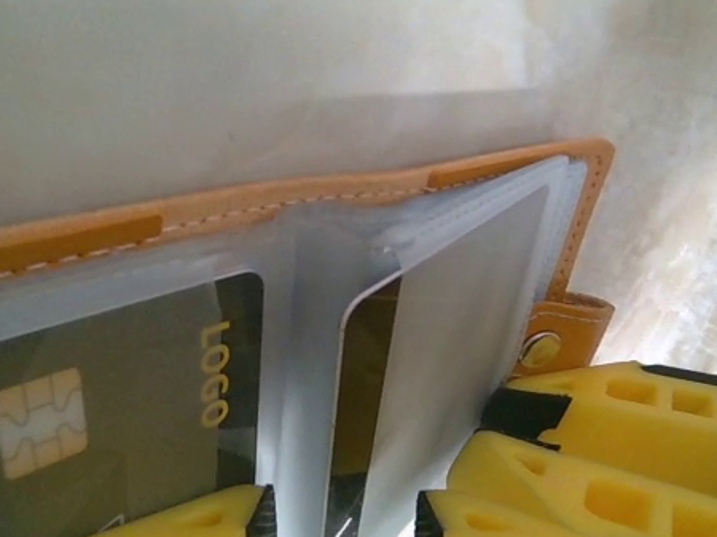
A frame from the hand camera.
Q1. Tell me the distance from the camera to point [372, 145].
A1. 9.4 cm

Q2. Tell me the distance from the camera to the dark card at pixel [82, 411].
A2. 6.4 cm

Q3. How far off is point [611, 329] from the dark card at pixel [82, 411]?
A3. 17.9 cm

Q4. What distance separates point [263, 477] from the camera?
A4. 9.2 cm

